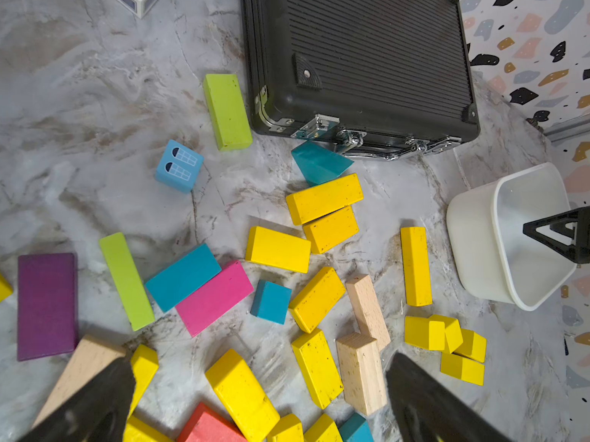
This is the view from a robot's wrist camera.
If the camera were rotated 180 degrees about its viewing axis, would the yellow bar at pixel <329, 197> appear to the right of the gripper?
[1] yes
[2] no

[2] no

If the image is turned a quarter turn clockwise, does the red block at pixel <207, 426> end up lower or higher than the yellow bar?
[1] lower
[2] higher

[2] higher

To shove the light-blue cube at pixel <179, 167> toward the middle of the image, which side of it do you press on, left or right?
[1] left
[2] right

[1] left

Between the light-blue cube at pixel <179, 167> and the image centre, which has the smaller pixel x-coordinate, the centre or the object?
[1] the object
[2] the centre

[1] the object

